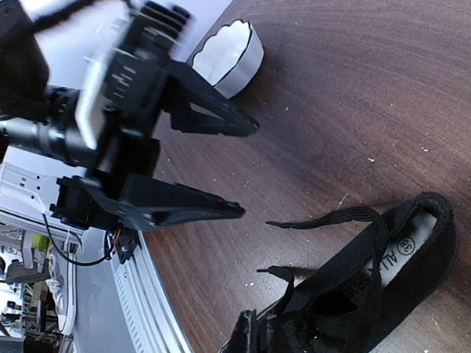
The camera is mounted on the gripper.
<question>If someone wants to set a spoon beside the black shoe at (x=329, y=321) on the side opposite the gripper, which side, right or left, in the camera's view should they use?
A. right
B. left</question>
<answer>A. right</answer>
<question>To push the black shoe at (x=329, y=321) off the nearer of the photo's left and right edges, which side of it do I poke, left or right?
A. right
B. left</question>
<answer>B. left</answer>
